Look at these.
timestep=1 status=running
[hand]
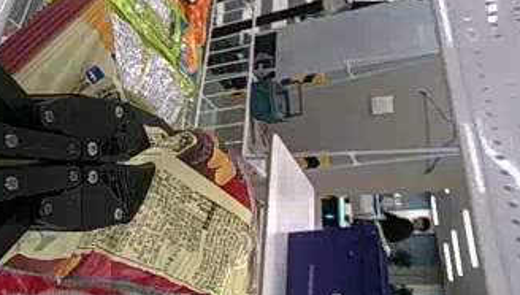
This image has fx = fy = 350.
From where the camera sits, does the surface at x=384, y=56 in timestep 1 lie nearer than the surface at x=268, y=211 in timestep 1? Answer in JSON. {"value": false}
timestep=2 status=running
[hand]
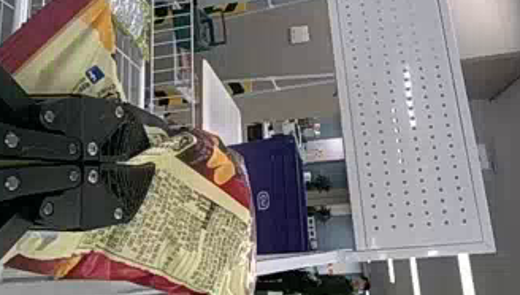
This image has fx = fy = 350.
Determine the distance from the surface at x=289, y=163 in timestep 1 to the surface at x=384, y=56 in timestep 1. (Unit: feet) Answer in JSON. {"value_ft": 4.8}
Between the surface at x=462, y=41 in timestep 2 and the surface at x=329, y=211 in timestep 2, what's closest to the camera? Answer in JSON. {"value": "surface at x=462, y=41 in timestep 2"}
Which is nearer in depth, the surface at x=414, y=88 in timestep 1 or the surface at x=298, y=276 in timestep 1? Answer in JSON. {"value": "surface at x=298, y=276 in timestep 1"}
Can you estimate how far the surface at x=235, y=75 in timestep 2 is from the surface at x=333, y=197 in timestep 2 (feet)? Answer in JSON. {"value_ft": 28.7}
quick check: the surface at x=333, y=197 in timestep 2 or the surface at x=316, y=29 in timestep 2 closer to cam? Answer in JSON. {"value": "surface at x=316, y=29 in timestep 2"}
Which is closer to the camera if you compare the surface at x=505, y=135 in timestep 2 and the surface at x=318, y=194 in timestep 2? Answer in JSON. {"value": "surface at x=505, y=135 in timestep 2"}
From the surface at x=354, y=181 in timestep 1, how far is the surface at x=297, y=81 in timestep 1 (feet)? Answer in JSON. {"value_ft": 2.8}
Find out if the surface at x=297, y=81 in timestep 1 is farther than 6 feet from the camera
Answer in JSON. {"value": true}
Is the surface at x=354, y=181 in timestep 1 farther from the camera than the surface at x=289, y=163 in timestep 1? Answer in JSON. {"value": true}
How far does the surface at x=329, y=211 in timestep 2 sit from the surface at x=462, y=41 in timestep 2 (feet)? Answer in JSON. {"value_ft": 30.1}
